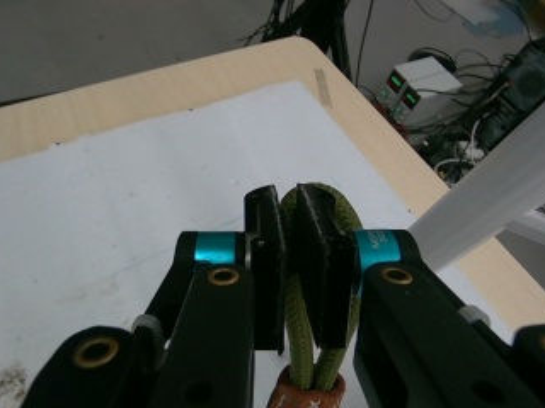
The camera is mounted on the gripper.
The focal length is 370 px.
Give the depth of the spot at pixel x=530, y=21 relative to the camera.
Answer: 207.4 centimetres
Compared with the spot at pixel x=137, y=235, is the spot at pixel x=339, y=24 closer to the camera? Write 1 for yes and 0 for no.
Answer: 0
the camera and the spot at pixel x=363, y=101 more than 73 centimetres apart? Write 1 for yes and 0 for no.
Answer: 0
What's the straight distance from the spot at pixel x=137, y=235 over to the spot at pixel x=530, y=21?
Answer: 253.7 centimetres
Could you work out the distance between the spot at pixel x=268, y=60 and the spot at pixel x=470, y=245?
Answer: 39.6 centimetres
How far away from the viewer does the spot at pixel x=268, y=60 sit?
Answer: 46.6 centimetres
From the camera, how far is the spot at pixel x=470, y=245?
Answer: 12.9 centimetres
